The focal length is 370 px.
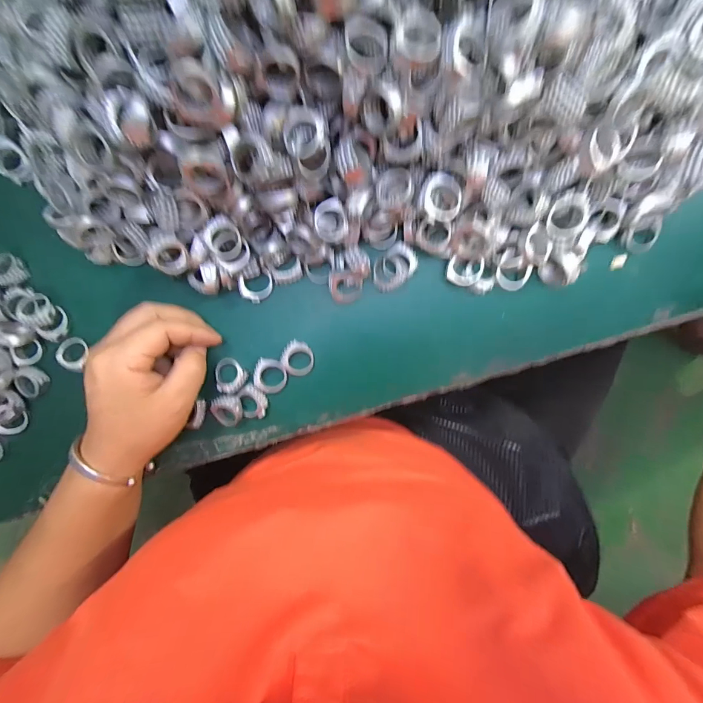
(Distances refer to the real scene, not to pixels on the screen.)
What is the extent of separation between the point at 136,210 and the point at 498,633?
0.298 metres

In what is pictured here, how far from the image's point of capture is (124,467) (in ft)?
0.790

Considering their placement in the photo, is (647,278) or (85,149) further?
(647,278)

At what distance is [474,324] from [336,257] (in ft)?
0.368

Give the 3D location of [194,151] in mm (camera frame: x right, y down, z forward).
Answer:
(-83, -105, 190)

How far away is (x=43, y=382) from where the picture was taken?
0.906ft

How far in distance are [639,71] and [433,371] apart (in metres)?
0.201

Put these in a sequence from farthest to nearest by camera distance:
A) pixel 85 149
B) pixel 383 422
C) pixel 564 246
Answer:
pixel 383 422 > pixel 564 246 > pixel 85 149

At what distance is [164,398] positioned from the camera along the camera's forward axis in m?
0.230

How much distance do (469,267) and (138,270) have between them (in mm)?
245

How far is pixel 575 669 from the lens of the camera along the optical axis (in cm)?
15.7

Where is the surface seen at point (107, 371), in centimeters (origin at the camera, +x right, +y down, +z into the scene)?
(-14.6, 1.1, 21.1)

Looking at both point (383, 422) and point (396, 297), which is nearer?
point (396, 297)

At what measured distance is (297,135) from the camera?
0.674 ft

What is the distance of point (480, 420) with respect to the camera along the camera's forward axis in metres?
0.373

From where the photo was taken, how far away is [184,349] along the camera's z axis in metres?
0.251

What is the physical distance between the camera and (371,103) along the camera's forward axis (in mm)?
200

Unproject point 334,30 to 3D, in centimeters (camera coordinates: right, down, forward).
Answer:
(-0.9, -15.8, 18.3)

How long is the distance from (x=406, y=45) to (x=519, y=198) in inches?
4.87

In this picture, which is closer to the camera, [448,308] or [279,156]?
[279,156]

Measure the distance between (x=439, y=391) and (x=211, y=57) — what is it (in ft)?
0.791

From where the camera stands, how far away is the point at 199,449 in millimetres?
286

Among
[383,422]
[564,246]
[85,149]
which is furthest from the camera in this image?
[383,422]
